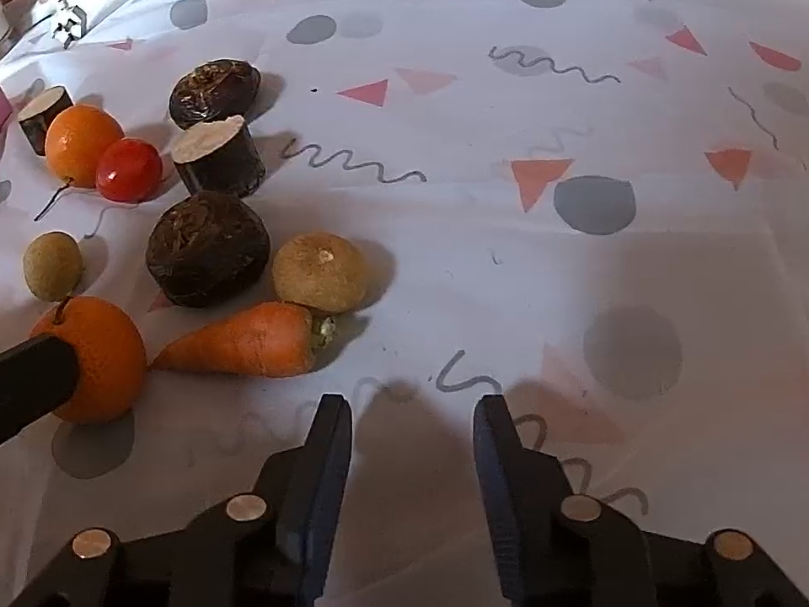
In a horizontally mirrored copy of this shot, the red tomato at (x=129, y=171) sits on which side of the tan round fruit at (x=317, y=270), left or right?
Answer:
right
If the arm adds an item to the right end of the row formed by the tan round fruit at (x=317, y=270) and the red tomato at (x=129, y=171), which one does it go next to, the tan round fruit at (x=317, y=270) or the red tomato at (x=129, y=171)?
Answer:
the tan round fruit
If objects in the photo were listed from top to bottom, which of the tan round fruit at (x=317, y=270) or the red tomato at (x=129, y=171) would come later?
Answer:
the tan round fruit
